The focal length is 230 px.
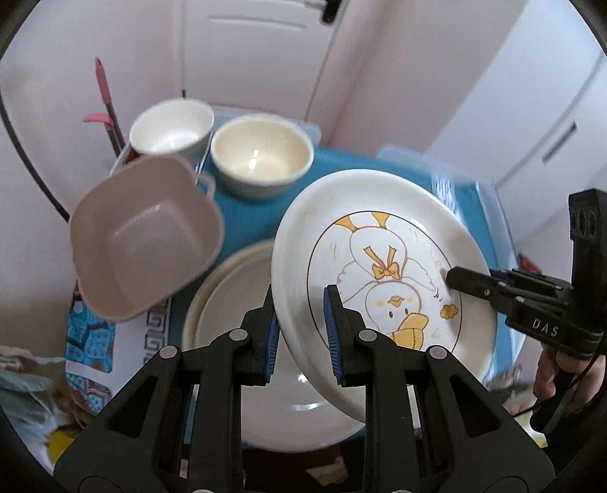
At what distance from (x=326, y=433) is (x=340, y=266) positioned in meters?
0.189

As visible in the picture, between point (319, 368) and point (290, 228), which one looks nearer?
point (319, 368)

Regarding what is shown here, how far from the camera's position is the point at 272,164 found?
31.9 cm

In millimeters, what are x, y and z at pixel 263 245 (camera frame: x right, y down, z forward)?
(-42, 6, 257)

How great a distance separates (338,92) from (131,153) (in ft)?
3.883

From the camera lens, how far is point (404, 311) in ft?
0.459

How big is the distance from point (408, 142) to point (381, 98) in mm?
331

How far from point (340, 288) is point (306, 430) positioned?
0.171 metres

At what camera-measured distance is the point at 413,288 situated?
14.9 cm

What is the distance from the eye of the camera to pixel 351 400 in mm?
80

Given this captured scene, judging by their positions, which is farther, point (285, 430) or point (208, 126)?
point (208, 126)

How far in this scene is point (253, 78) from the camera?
1001mm

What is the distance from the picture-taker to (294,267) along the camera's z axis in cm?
12.5

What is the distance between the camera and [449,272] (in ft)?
0.508

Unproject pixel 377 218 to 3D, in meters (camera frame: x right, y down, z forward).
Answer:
(0.055, -0.016, 0.163)

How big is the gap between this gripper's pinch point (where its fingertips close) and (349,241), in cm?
5.0

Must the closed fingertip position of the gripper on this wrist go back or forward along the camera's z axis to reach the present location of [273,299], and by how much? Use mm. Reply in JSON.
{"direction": "back", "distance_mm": 32}

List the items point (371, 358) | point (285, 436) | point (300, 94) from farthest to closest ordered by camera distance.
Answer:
point (300, 94) > point (285, 436) > point (371, 358)

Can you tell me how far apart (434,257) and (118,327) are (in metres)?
0.318

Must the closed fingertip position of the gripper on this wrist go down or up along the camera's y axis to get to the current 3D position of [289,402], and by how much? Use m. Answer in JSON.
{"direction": "down", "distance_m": 0.125}

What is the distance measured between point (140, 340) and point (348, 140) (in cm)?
119.7

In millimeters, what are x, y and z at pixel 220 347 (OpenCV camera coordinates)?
(-27, 35, 68)

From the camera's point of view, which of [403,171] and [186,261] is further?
[403,171]

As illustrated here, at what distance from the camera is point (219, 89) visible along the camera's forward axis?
103.4cm

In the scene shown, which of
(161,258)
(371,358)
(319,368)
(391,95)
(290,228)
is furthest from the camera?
(391,95)

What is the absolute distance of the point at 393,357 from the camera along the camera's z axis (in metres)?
0.063

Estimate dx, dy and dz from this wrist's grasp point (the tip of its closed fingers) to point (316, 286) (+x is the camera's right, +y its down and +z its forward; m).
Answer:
(0.009, -0.008, 0.001)
